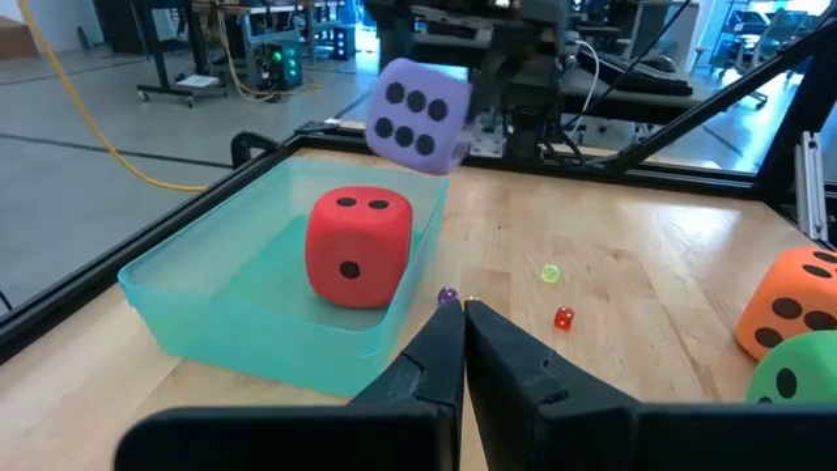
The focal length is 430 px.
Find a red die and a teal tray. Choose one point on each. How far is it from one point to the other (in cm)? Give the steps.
Red die: at (358, 233), depth ≈ 31.1 cm
Teal tray: at (237, 315), depth ≈ 26.9 cm
Gap across the image ≈ 8.9 cm
Depth gap = 31.1 − 26.9 = 4.2 cm
Straight-line distance = √(gap across the image² + depth gap²) = √(8.9² + 4.2²) = 9.8 cm
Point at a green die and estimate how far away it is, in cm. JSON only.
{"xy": [794, 374], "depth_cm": 24.4}
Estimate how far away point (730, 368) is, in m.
0.327
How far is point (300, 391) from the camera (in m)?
0.287
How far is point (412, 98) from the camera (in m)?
0.334
